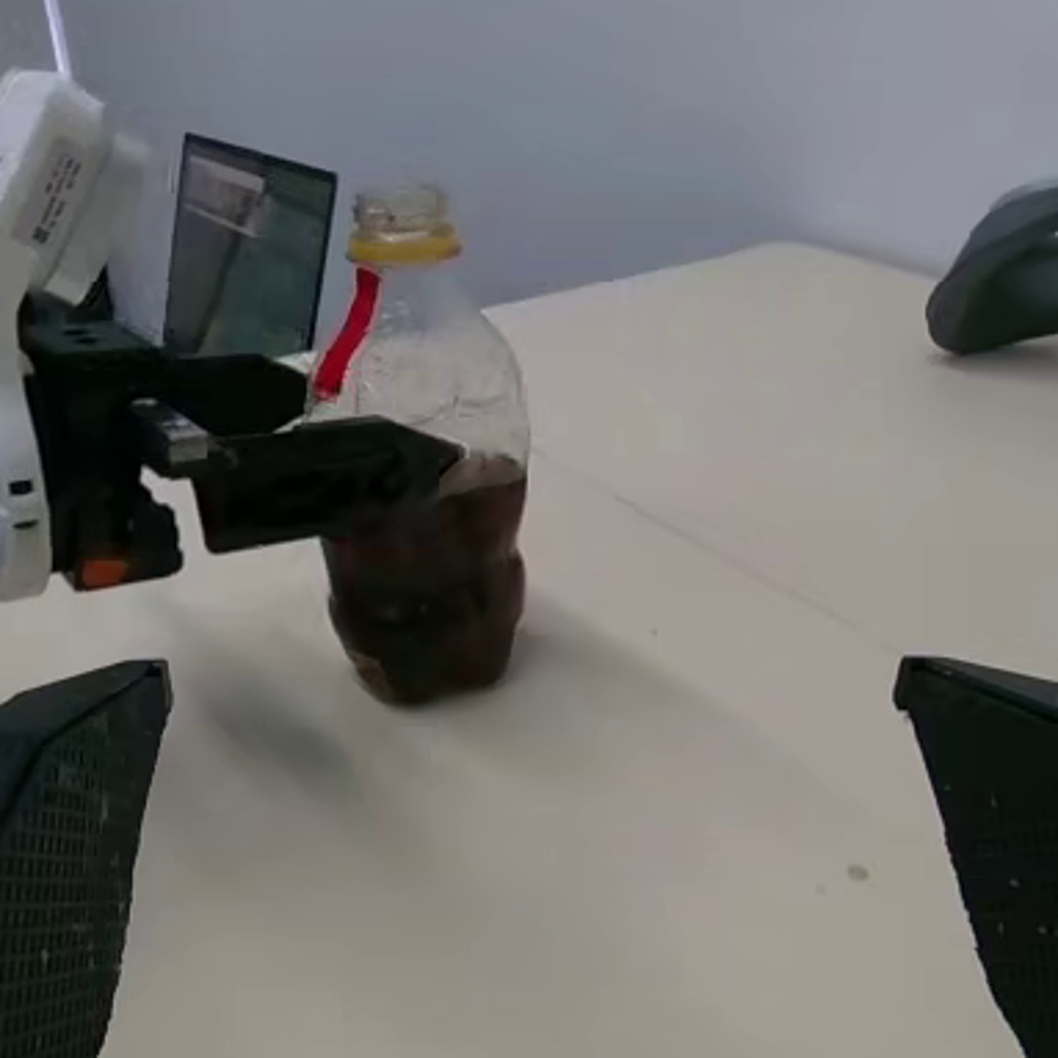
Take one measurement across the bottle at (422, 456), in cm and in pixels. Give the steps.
True size ≈ 14.7 cm
Endpoints: (397, 190), (446, 694)
Size in pixels = sqrt((446 - 397)^2 + (694 - 190)^2) = 506 px
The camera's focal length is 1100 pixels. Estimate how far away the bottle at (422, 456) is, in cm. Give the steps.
Depth = focal length * true size / size in pixels = 1100 * 14.7 / 506 = 32.0 cm
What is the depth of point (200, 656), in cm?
37.6
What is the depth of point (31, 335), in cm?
24.1
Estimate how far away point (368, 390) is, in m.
0.287
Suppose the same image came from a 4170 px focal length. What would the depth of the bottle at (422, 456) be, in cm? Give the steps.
Depth = focal length * true size / size in pixels = 4170 * 14.7 / 506 = 121.1 cm
